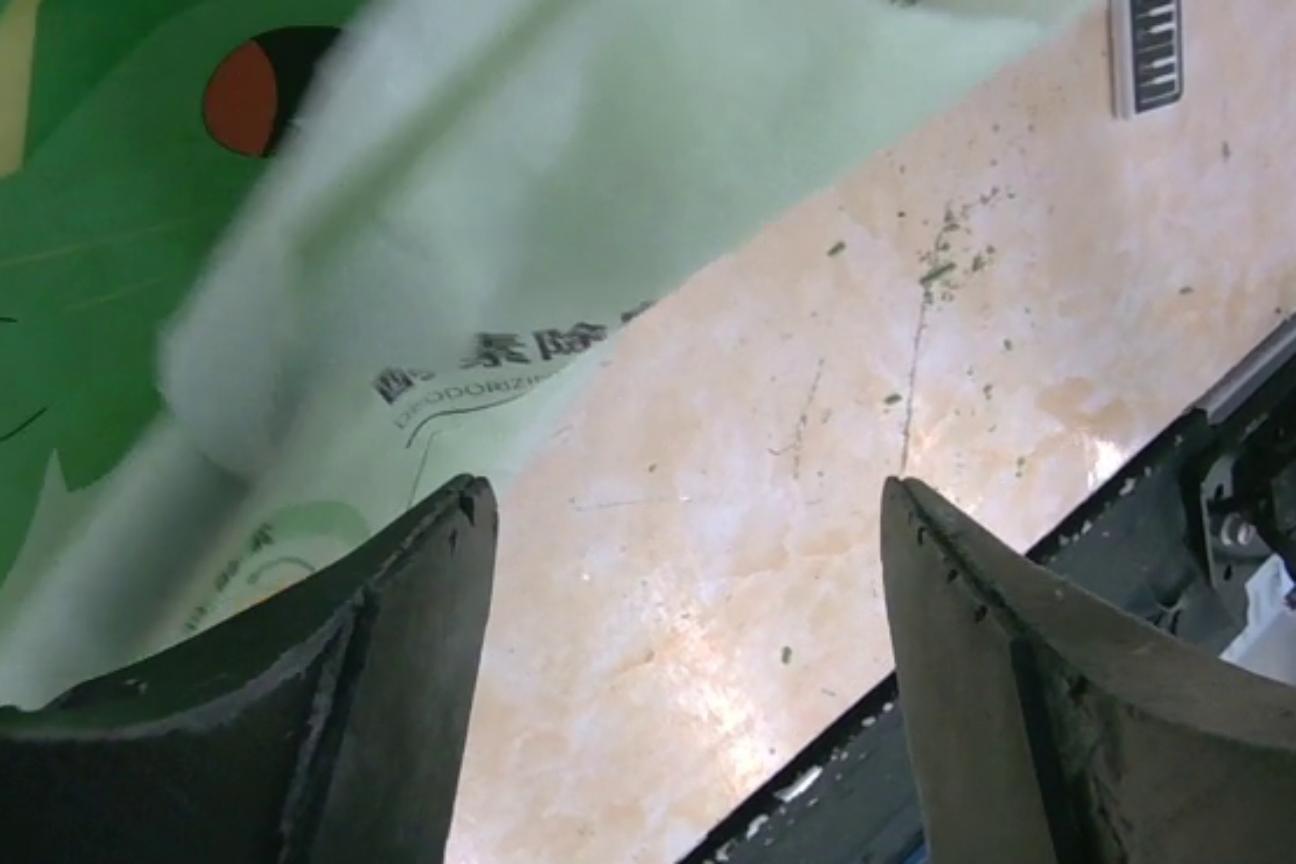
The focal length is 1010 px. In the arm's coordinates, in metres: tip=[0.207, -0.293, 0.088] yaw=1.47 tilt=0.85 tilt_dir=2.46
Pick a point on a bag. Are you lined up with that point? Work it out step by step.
Bag: pixel (26, 5)
Going straight down, the gripper lands at: (497, 408)
Gap right in the picture ≈ -0.076 m
Gap up in the picture ≈ 0.073 m
Picture right, in the arm's axes = (cos(yaw), sin(yaw)) = (cos(1.47), sin(1.47)) = (0.101, 0.995)
Picture up, in the arm's axes = (-sin(yaw), cos(yaw)) = (-0.995, 0.101)
Move = gap right × picture right + gap up × picture up = -0.076 × (0.101, 0.995) + 0.073 × (-0.995, 0.101) = (-0.080, -0.068) m
Goal = tip + move = (0.207, -0.293) + (-0.080, -0.068) = (0.127, -0.361) m
Length of the move = √((-0.080)² + (-0.068)²) = 0.105 m
Lined up (within 0.02 m)? 0.105 ≥ 0.02, so no
